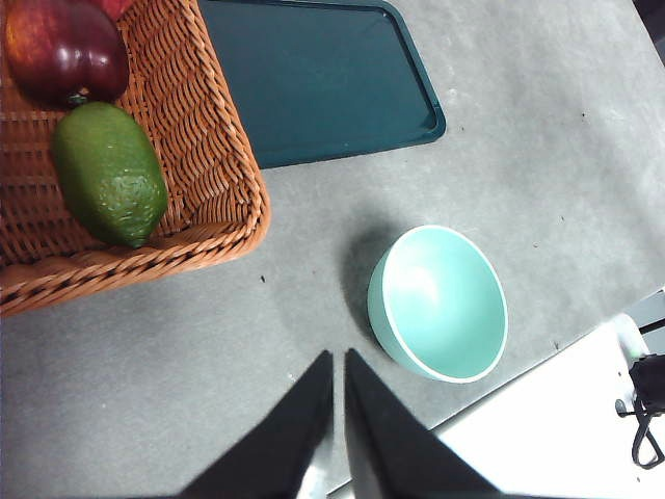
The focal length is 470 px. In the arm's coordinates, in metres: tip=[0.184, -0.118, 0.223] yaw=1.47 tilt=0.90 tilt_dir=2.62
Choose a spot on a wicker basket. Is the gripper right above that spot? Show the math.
Wicker basket: pixel (213, 157)
Spot straight below the gripper: (186, 428)
Gap right in the image ≈ -0.015 m, after correcting for the viewing angle (in raw pixels, the point is right of the landing spot)
Gap up in the image ≈ 0.160 m
Image right, in the arm's axes = (cos(yaw), sin(yaw)) = (cos(1.47), sin(1.47)) = (0.101, 0.995)
Image up, in the arm's axes = (-sin(yaw), cos(yaw)) = (-0.995, 0.101)
Move = gap right × image right + gap up × image up = -0.015 × (0.101, 0.995) + 0.160 × (-0.995, 0.101) = (-0.161, 0.001) m
New position = tip + move = (0.184, -0.118) + (-0.161, 0.001) = (0.023, -0.117) m
Length of the move = √((-0.161)² + 0.001²) = 0.161 m
Lined up (within 0.02 m)? 0.161 ≥ 0.02, so no
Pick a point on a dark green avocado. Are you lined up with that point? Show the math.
Dark green avocado: pixel (109, 174)
Spot straight below the gripper: (186, 428)
Gap right in the image ≈ -0.070 m
Gap up in the image ≈ 0.121 m
Image right, in the arm's axes = (cos(yaw), sin(yaw)) = (cos(1.47), sin(1.47)) = (0.101, 0.995)
Image up, in the arm's axes = (-sin(yaw), cos(yaw)) = (-0.995, 0.101)
Move = gap right × image right + gap up × image up = -0.070 × (0.101, 0.995) + 0.121 × (-0.995, 0.101) = (-0.127, -0.057) m
New position = tip + move = (0.184, -0.118) + (-0.127, -0.057) = (0.057, -0.175) m
Length of the move = √((-0.127)² + (-0.057)²) = 0.139 m
Lined up (within 0.02 m)? 0.139 ≥ 0.02, so no
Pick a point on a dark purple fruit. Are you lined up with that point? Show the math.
Dark purple fruit: pixel (63, 51)
Spot straight below the gripper: (186, 428)
Gap right in the image ≈ -0.106 m
Gap up in the image ≈ 0.184 m
Image right, in the arm's axes = (cos(yaw), sin(yaw)) = (cos(1.47), sin(1.47)) = (0.101, 0.995)
Image up, in the arm's axes = (-sin(yaw), cos(yaw)) = (-0.995, 0.101)
Move = gap right × image right + gap up × image up = -0.106 × (0.101, 0.995) + 0.184 × (-0.995, 0.101) = (-0.194, -0.087) m
New position = tip + move = (0.184, -0.118) + (-0.194, -0.087) = (-0.010, -0.205) m
Length of the move = √((-0.194)² + (-0.087)²) = 0.213 m
Lined up (within 0.02 m)? 0.213 ≥ 0.02, so no
